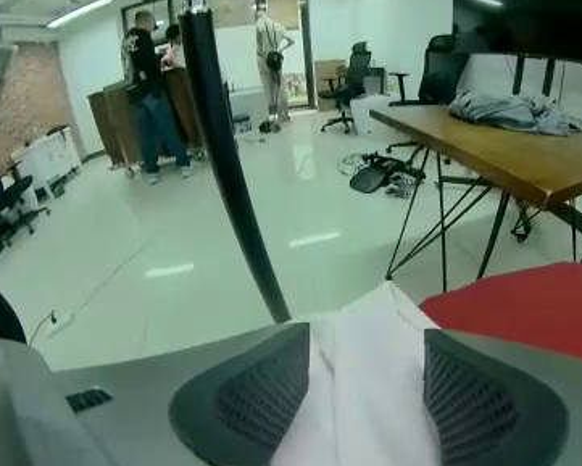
Query: How far is the point at x=331, y=273 from where the picture was taken (m)? Number only.
Result: 1.20
Query: I'm trying to tell which is farther from the camera, the point at x=434, y=12 or the point at x=577, y=276.
Result: point at x=434, y=12
Query: Would you say the point at x=344, y=150 is behind the point at x=524, y=115, depth-wise, from the camera's view? Reply YES or NO.
Result: YES.
Query: Which of the two, the point at x=373, y=128 or the point at x=250, y=179, is further from the camera?
Result: point at x=373, y=128
Query: What distance is there between the point at x=373, y=128 and the point at x=524, y=115 (m)? Number only.
Result: 2.69
